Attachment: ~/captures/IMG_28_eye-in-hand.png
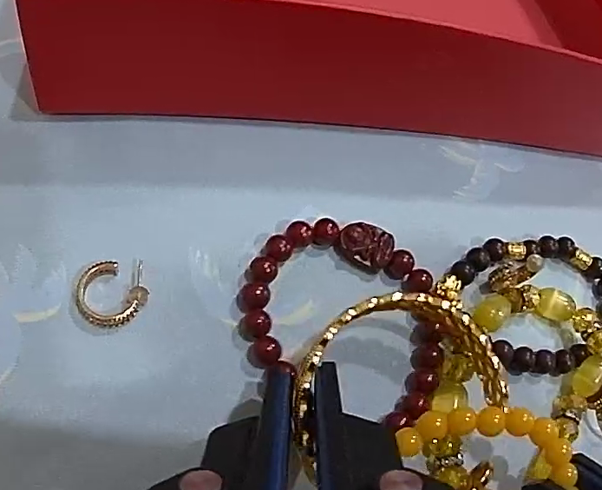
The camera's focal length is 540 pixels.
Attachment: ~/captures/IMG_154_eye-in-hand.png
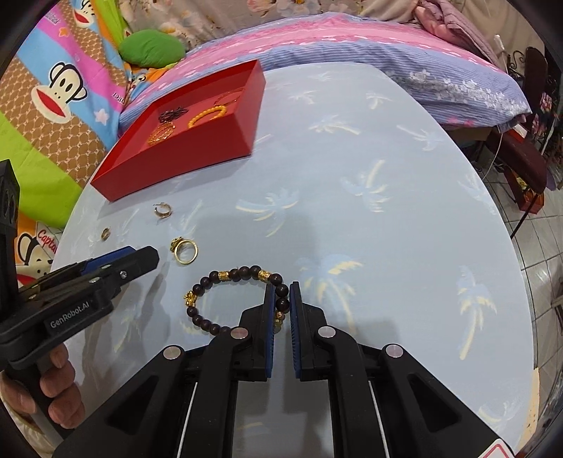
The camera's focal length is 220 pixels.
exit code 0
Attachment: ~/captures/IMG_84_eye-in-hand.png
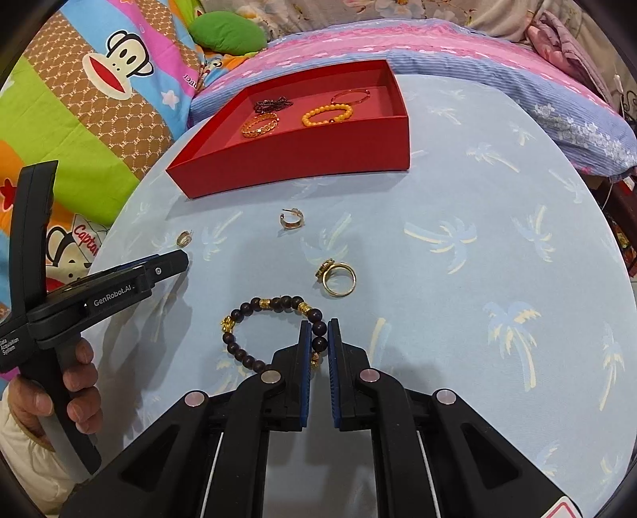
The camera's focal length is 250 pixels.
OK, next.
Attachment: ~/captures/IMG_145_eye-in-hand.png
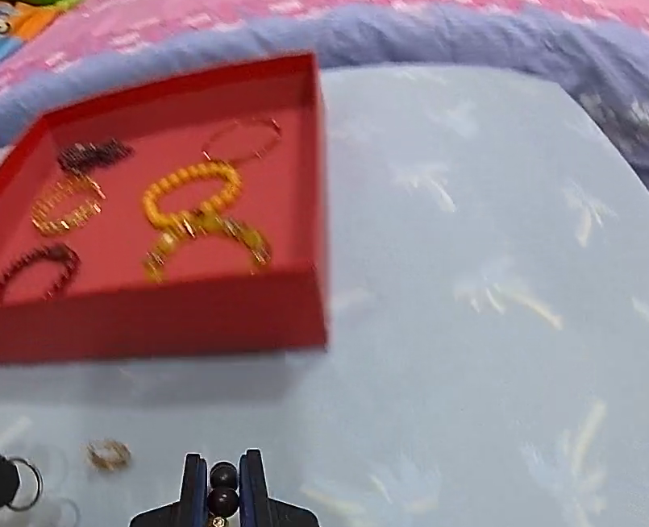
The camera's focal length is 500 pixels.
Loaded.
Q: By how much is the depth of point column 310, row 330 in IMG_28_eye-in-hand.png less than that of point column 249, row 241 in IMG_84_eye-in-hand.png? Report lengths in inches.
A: 1.9 inches
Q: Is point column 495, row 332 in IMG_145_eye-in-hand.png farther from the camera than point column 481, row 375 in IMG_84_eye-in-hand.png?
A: yes
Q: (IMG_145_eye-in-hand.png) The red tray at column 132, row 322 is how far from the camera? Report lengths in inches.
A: ~7.9 inches
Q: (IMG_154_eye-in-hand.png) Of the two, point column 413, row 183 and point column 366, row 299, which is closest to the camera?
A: point column 366, row 299
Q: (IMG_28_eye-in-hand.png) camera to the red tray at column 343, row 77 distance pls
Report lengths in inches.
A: ~6.0 inches
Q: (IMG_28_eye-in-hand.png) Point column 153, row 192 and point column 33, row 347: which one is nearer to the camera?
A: point column 33, row 347
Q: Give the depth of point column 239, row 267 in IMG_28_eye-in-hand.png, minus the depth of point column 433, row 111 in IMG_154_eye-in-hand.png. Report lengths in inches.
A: -8.6 inches
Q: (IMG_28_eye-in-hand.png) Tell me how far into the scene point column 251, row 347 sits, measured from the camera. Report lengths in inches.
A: ~5.4 inches
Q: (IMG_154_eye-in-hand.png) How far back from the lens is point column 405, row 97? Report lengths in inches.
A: ~8.6 inches
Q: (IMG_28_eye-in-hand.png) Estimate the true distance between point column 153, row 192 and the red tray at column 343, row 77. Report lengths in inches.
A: ~2.6 inches
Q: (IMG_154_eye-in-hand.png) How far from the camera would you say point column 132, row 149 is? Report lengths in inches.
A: ~11.6 inches
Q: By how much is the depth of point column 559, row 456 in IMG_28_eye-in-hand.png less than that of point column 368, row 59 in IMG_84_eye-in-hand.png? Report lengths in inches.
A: 8.8 inches
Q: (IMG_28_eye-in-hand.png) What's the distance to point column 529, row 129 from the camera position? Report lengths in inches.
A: ~7.2 inches
